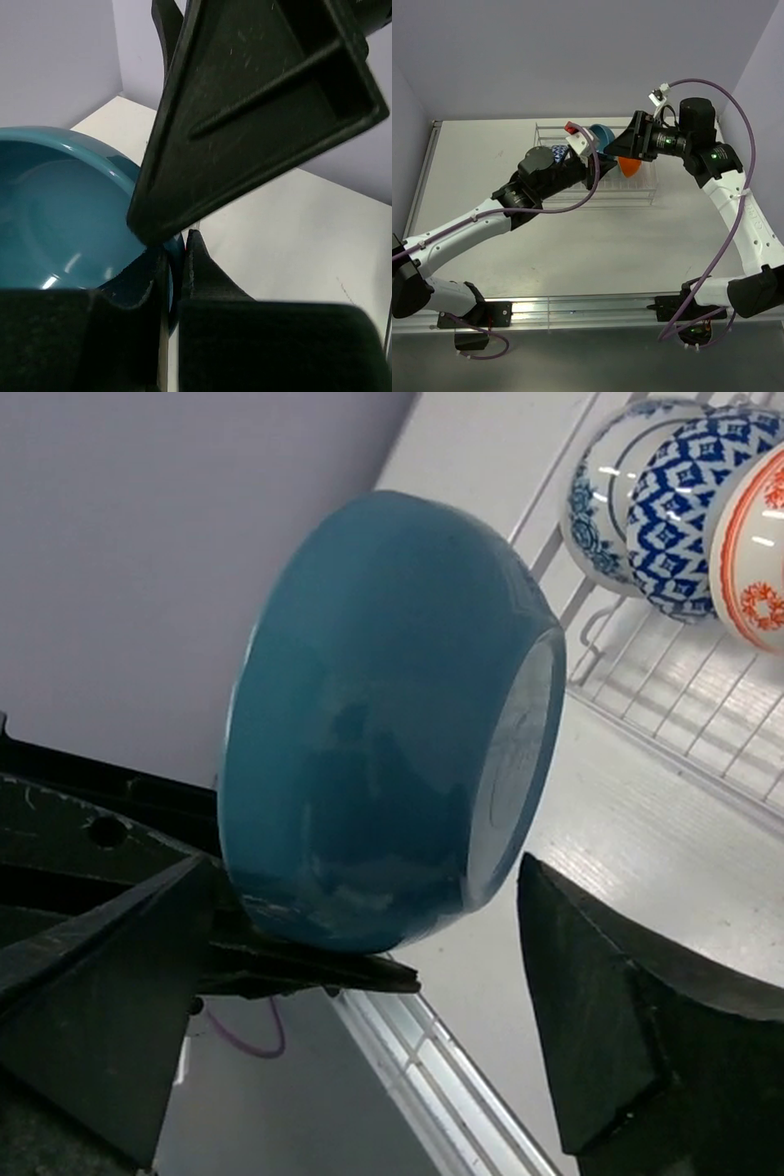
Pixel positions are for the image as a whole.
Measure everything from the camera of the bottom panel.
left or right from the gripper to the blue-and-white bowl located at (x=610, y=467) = right
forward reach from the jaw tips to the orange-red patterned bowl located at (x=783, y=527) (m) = 0.204
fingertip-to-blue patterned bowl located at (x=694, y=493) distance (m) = 0.298
